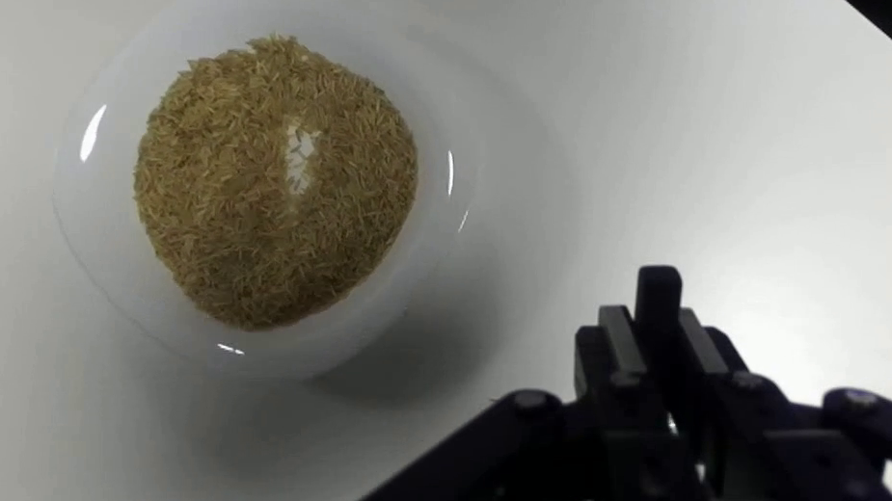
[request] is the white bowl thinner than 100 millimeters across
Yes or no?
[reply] no
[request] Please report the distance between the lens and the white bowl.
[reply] 375 millimeters
